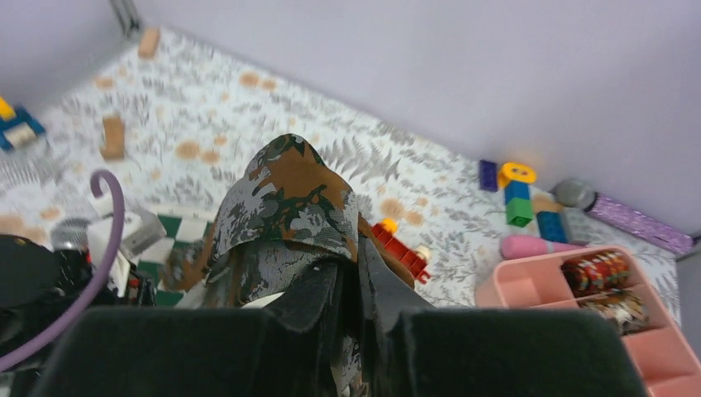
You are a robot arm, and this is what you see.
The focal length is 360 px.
**Question:** How far back from the spot at [655, 46] is the spot at [326, 41] along the optical axis in mm? Answer in a sentence.
**Answer:** The spot at [326, 41] sits deeper in the scene than the spot at [655, 46], by 184mm.

**Question:** How far back from the spot at [510, 90] is the spot at [484, 179] along the optical axis in mm? Answer in a sentence.
**Answer:** The spot at [484, 179] sits deeper in the scene than the spot at [510, 90], by 100mm.

**Question:** How far back from the spot at [200, 343] is the spot at [274, 156] along the optical axis in mm? Answer in a sentence.
**Answer:** The spot at [274, 156] sits deeper in the scene than the spot at [200, 343], by 116mm.

**Question:** depth of the spot at [570, 181]
In mm, please. Answer in a sentence.
**Answer:** The depth of the spot at [570, 181] is 640mm.

